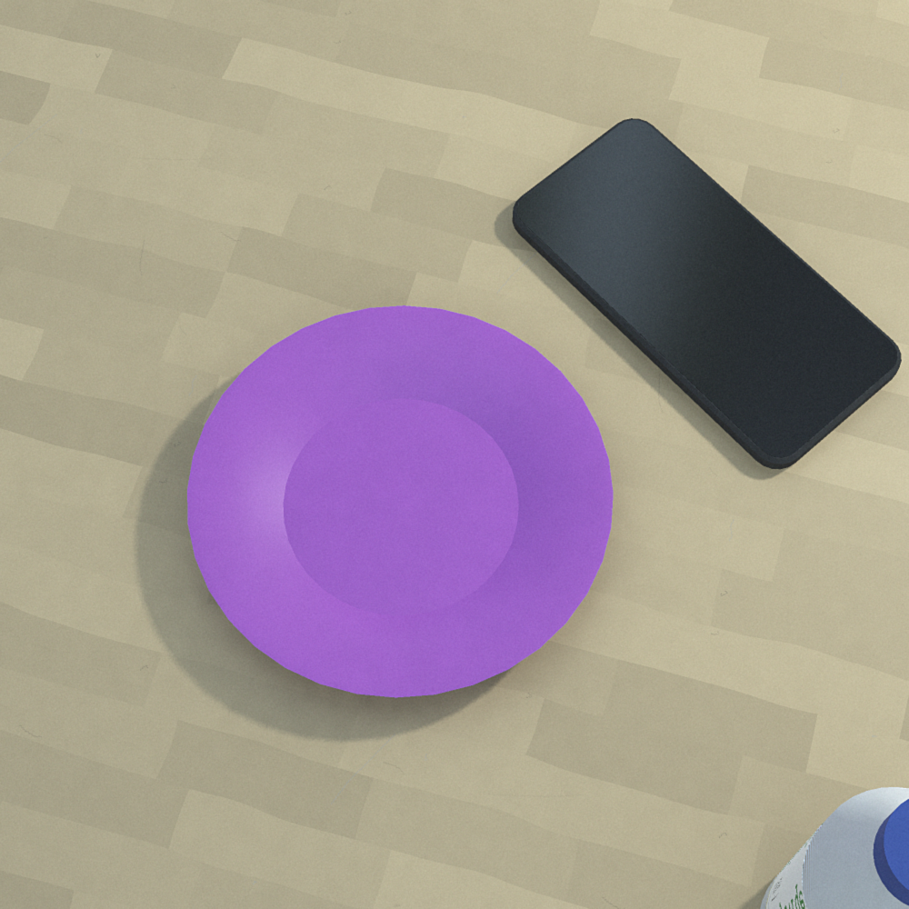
From the viewpoint of this photo, the plate at (400, 501) is 26.1 inches away.
The phone at (707, 292) is at a depth of 27.4 inches.
The camera is separated from the surface at (286, 234) by 28.2 inches.
The picture puts the surface at (202, 545) at a depth of 25.3 inches.
